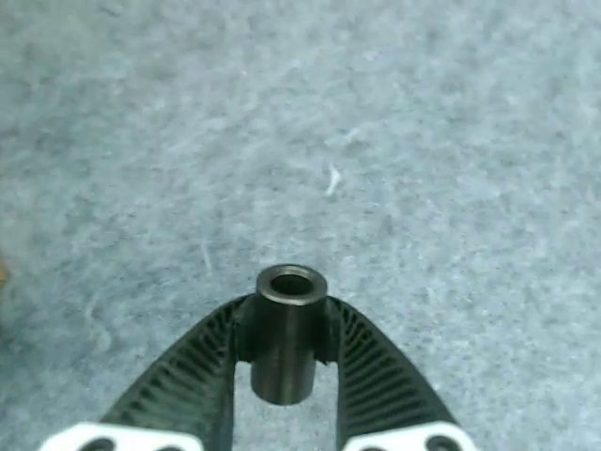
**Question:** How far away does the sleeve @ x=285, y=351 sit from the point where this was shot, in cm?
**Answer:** Its depth is about 11 centimetres.

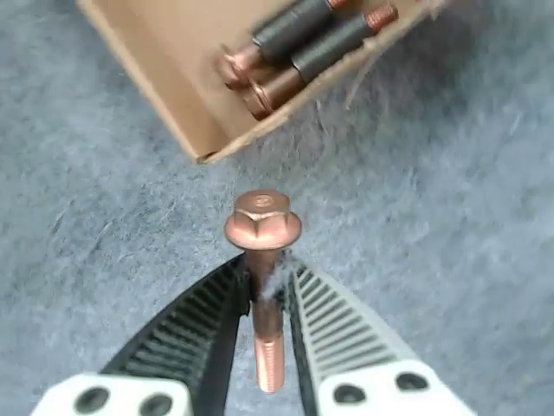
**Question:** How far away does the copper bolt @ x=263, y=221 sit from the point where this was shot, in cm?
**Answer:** Its depth is about 10 centimetres.

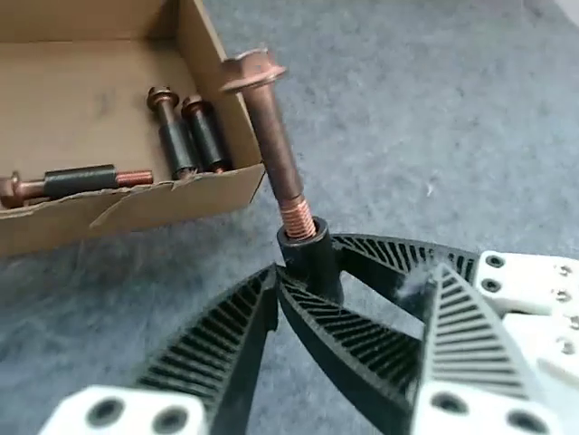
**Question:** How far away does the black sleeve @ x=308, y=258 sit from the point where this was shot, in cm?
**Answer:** Its depth is about 14 centimetres.

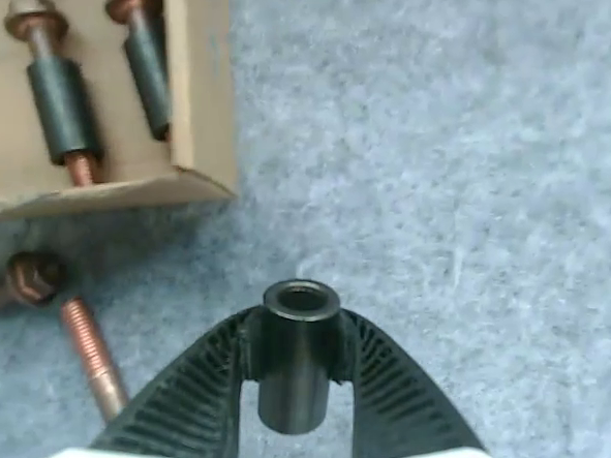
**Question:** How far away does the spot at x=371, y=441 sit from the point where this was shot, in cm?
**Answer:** Its depth is about 8 centimetres.

